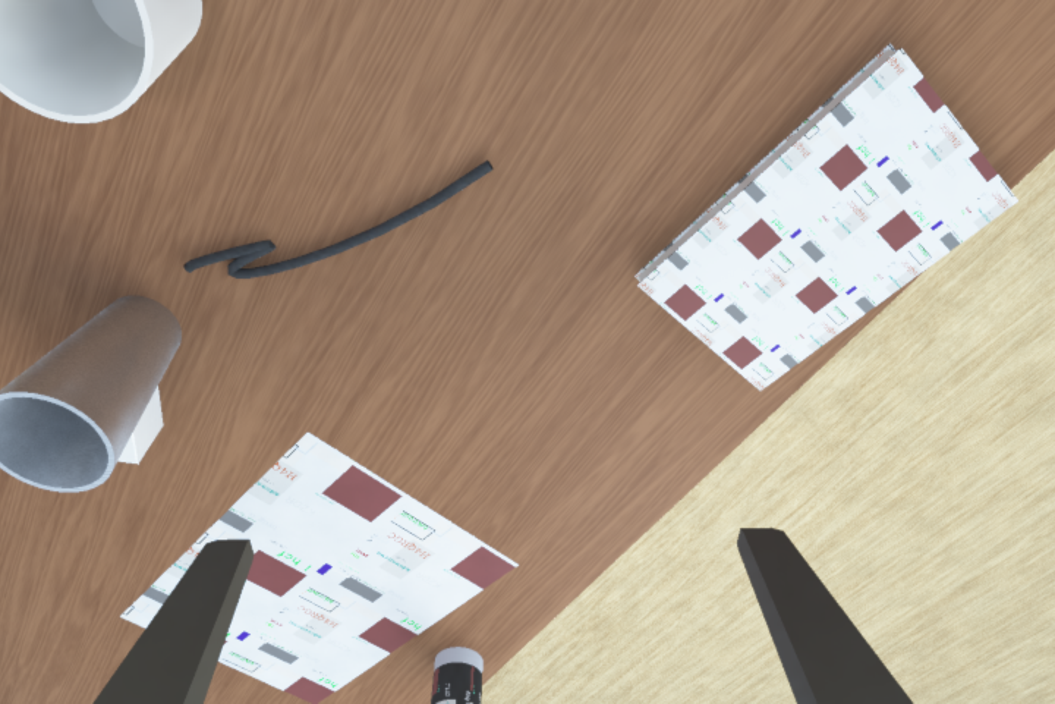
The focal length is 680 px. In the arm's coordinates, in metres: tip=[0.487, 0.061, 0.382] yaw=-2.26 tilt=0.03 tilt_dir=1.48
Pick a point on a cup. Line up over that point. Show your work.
Cup: at (72, 50)
Going straight down, the gripper lands at: (504, 110)
Offset right in the picture ≈ -0.200 m
Offset up in the picture ≈ 0.036 m
Picture right, in the arm's axes = (cos(yaw), sin(yaw)) = (cos(-2.26), sin(-2.26)) = (-0.636, -0.772)
Picture up, in the arm's axes = (-sin(yaw), cos(yaw)) = (0.772, -0.636)
Move = offset right × picture right + offset up × picture up = -0.200 × (-0.636, -0.772) + 0.036 × (0.772, -0.636) = (0.155, 0.132) m
New position = tip + move = (0.487, 0.061) + (0.155, 0.132) = (0.642, 0.193) m
Length of the move = √(0.155² + 0.132²) = 0.204 m
Lined up to begin with (within 0.02 m)? 0.204 ≥ 0.02, so no
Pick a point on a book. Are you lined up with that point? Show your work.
Book: at (828, 223)
Going straight down, the gripper lands at: (504, 110)
Offset right in the picture ≈ 0.183 m
Offset up in the picture ≈ -0.060 m
Picture right, in the arm's axes = (cos(yaw), sin(yaw)) = (cos(-2.26), sin(-2.26)) = (-0.636, -0.772)
Picture up, in the arm's axes = (-sin(yaw), cos(yaw)) = (0.772, -0.636)
Move = offset right × picture right + offset up × picture up = 0.183 × (-0.636, -0.772) + (-0.060) × (0.772, -0.636) = (-0.163, -0.103) m
New position = tip + move = (0.487, 0.061) + (-0.163, -0.103) = (0.324, -0.042) m
Length of the move = √((-0.163)² + (-0.103)²) = 0.193 m
Lined up (within 0.02 m)? 0.193 ≥ 0.02, so no
